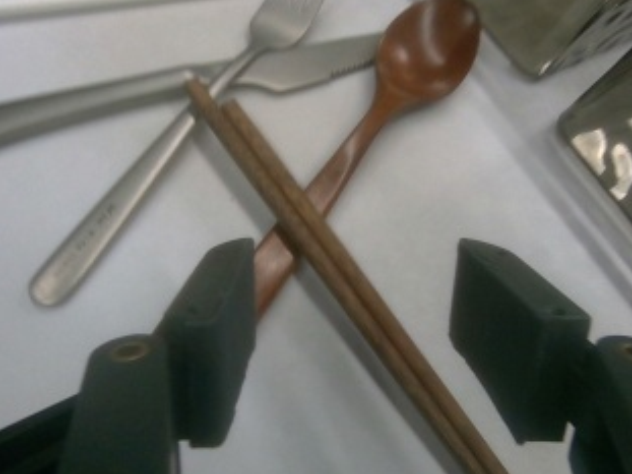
measured depth of point (173, 289) (cm): 14.7
point (293, 96) behind point (55, 159) (depth) (cm): 3.0
point (129, 80) camera range (cm): 17.1
more remote of point (250, 68) and point (212, 454): point (250, 68)
depth of point (179, 173) (cm): 16.4
point-to-point distance point (212, 454)–point (129, 80) (cm): 13.9
